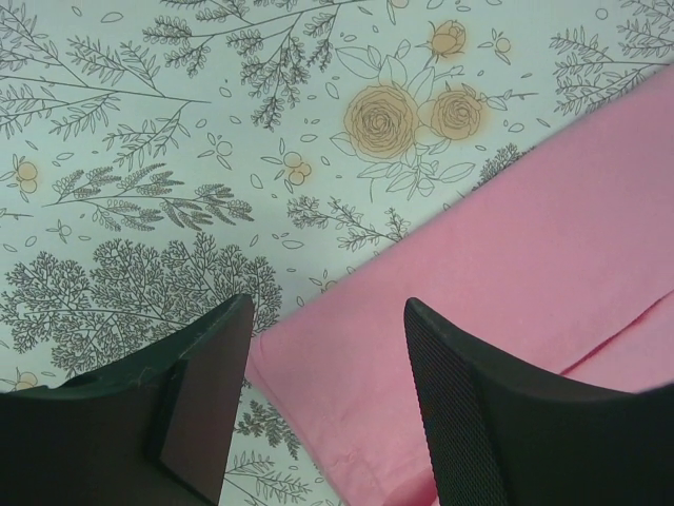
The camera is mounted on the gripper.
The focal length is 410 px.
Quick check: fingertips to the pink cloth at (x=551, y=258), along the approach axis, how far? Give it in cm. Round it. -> about 6 cm
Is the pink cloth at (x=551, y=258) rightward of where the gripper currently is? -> yep
